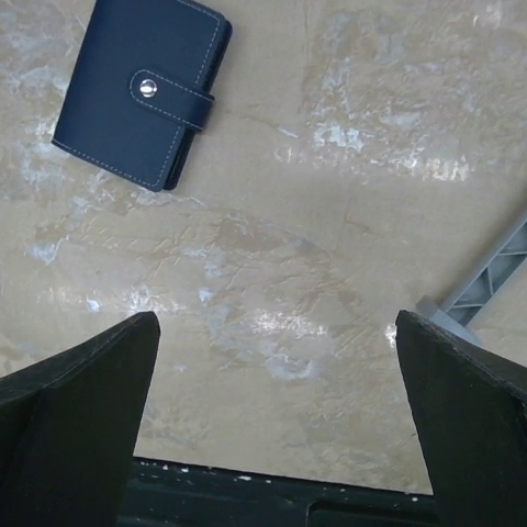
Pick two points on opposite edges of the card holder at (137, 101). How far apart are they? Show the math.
Actual span ~ 8.0 cm
Edges: (76, 65), (211, 108)
Span in pixels = sqrt((211 - 76)**2 + (108 - 65)**2) = 142 px
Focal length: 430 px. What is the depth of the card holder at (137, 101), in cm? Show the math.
Depth = focal length * actual span / span in pixels = 430 * 8.0 / 142 = 24.2 cm
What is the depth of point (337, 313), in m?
0.271
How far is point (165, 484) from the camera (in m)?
0.302
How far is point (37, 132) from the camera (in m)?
0.268
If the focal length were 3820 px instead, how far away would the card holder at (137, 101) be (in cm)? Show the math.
Depth = focal length * actual span / span in pixels = 3820 * 8.0 / 142 = 215.2 cm
